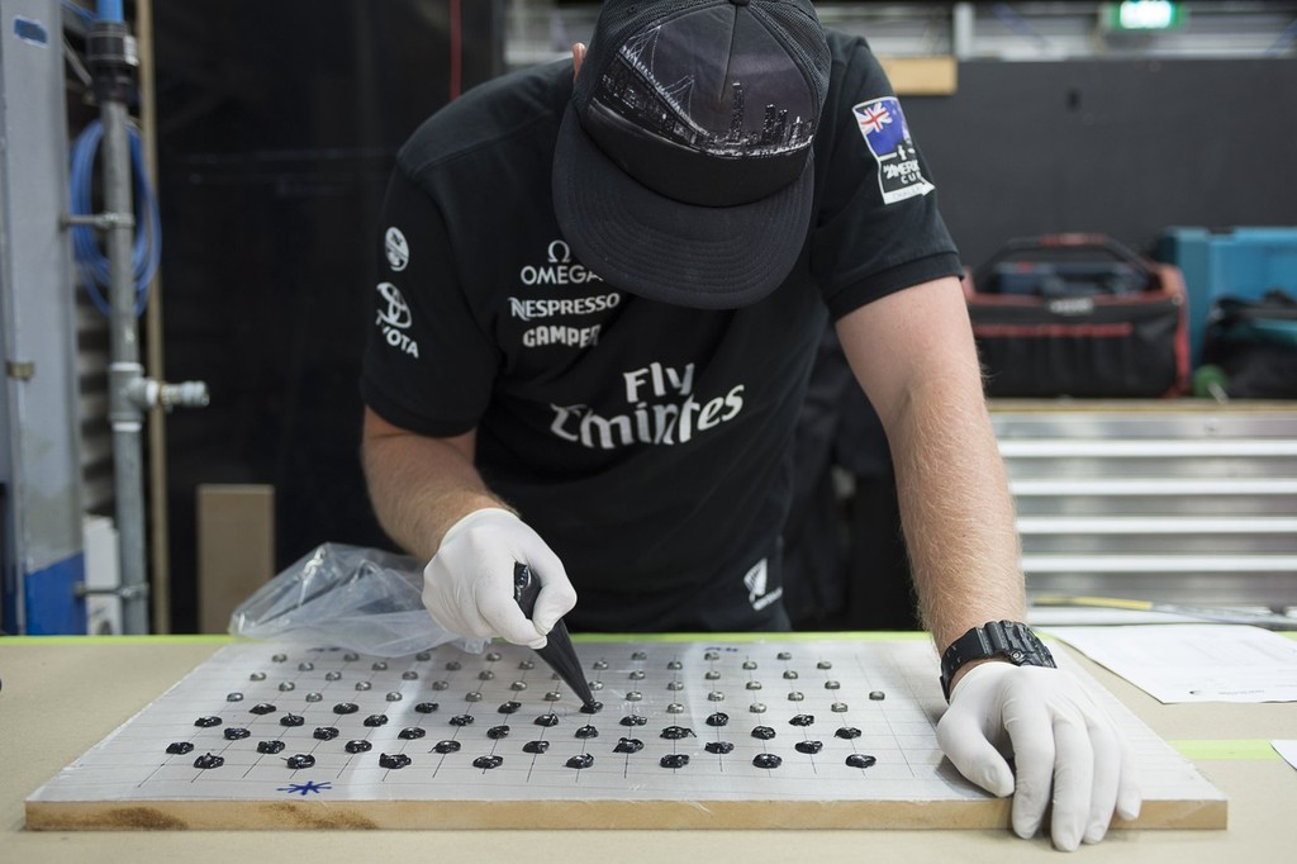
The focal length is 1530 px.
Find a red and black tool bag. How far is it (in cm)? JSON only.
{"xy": [1078, 319], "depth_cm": 277.7}
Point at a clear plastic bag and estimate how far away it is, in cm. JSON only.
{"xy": [346, 603], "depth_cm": 155.5}
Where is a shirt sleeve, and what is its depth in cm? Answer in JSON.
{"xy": [873, 193], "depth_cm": 152.0}
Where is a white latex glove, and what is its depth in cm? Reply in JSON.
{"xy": [1040, 750], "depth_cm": 118.6}
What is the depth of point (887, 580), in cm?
288.6
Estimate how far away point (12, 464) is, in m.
1.939
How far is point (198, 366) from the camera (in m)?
2.698
